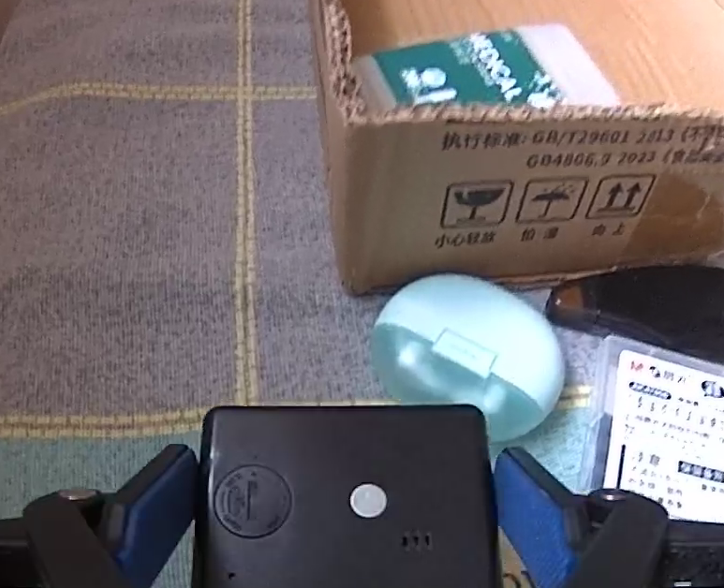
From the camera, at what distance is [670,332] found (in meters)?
0.220

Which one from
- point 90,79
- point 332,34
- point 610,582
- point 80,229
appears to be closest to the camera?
point 610,582

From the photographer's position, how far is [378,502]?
0.450ft

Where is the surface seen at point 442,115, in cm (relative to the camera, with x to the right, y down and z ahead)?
(2.1, -4.5, 17.3)

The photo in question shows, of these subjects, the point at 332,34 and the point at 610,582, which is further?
the point at 332,34

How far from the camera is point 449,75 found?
219 mm

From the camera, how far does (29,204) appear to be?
0.247m

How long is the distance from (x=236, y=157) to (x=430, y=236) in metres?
0.101

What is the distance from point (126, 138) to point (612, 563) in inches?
9.99

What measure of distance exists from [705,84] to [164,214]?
0.833 ft

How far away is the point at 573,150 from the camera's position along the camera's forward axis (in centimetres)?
18.9

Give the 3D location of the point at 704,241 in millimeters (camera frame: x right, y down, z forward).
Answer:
(126, -19, 234)

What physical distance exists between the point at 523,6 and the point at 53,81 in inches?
9.26

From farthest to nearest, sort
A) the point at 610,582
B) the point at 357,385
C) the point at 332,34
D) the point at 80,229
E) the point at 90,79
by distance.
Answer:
the point at 90,79 > the point at 80,229 > the point at 357,385 > the point at 332,34 > the point at 610,582

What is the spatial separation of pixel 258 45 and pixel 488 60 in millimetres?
137

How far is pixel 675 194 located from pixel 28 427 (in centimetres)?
22.0

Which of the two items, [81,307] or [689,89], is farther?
[689,89]

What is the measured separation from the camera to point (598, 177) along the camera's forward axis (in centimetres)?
19.9

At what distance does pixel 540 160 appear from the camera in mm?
190

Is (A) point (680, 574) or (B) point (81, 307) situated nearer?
(A) point (680, 574)

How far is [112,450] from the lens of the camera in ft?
0.651

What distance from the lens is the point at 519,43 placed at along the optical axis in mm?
230

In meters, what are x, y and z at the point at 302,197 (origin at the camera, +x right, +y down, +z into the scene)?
(-0.022, -0.037, 0.261)
